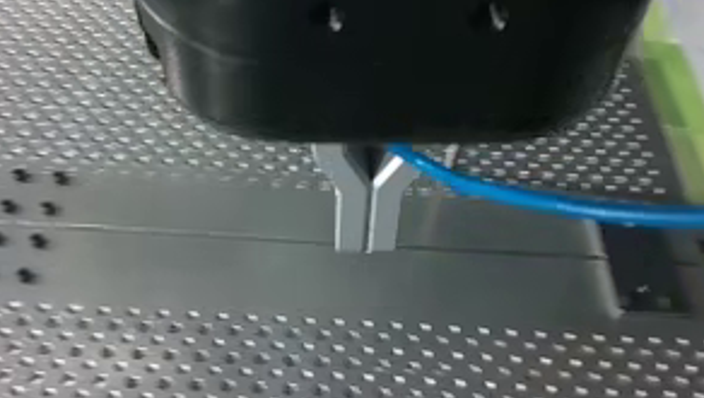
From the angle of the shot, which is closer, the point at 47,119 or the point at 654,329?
the point at 654,329

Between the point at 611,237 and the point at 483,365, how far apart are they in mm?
156

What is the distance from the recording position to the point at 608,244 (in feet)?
1.857

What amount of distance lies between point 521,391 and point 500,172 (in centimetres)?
19.1

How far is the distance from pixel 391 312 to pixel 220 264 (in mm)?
127

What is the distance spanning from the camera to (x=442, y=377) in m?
0.485

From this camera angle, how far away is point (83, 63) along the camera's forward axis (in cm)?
64.5

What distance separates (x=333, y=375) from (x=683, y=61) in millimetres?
479

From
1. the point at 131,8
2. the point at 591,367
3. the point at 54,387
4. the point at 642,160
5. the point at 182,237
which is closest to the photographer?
the point at 54,387

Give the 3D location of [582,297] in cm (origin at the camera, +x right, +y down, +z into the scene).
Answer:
(16.5, 7.1, 53.8)

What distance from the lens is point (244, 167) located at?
23.03 inches

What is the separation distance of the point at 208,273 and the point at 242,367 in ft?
0.253

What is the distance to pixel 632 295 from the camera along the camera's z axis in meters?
0.539

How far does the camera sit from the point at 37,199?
0.544 meters

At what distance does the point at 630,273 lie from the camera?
552mm

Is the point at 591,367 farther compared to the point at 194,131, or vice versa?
the point at 194,131

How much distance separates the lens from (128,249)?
20.59 inches

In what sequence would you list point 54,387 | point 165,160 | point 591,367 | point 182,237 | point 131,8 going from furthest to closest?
point 131,8 → point 165,160 → point 182,237 → point 591,367 → point 54,387

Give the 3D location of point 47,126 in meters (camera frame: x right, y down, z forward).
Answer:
(-0.251, -0.060, 0.592)

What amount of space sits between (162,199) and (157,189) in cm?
1.1

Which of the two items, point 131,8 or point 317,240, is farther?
point 131,8

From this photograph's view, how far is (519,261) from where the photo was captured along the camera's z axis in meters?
0.553

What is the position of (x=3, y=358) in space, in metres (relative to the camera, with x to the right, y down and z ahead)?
(-0.223, 0.102, 0.461)
